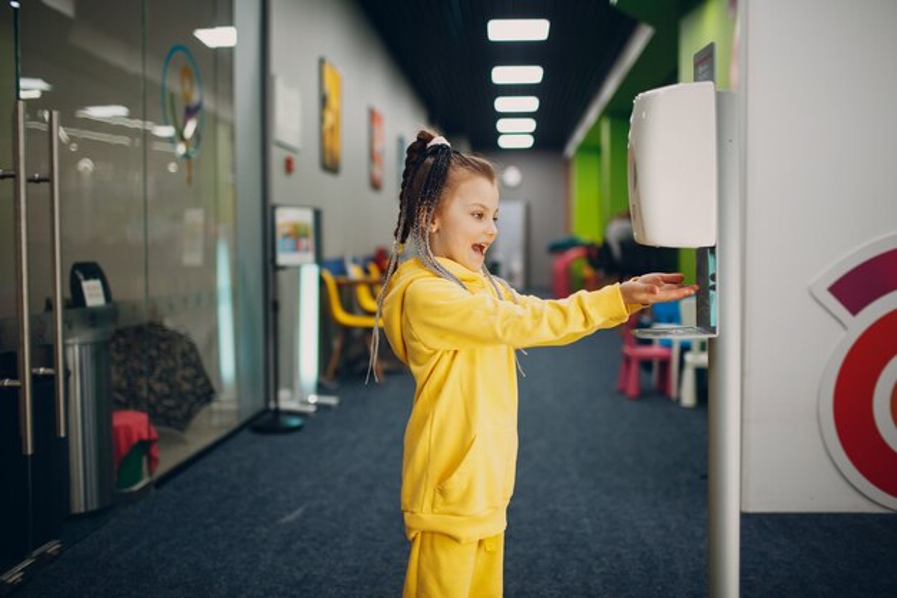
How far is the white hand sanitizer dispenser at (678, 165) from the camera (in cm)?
130.3
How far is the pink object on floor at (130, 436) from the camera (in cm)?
305.7
